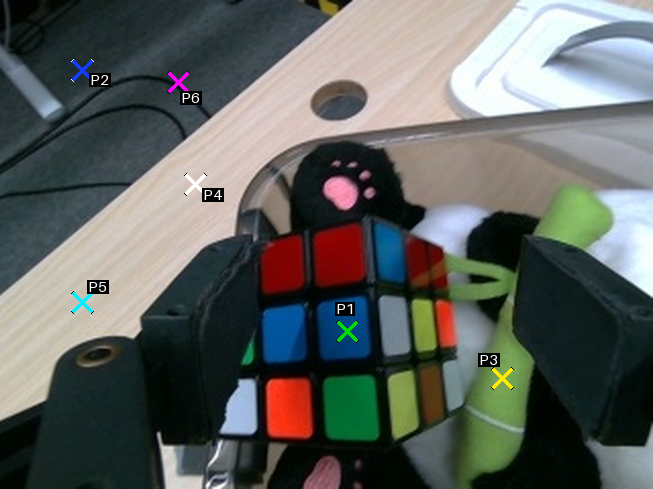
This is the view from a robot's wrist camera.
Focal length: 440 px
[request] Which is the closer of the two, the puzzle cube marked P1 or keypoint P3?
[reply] The puzzle cube marked P1 is closest.
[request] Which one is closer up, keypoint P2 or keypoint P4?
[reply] The nearer one is keypoint P4.
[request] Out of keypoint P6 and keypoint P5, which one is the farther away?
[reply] The farther one is keypoint P6.
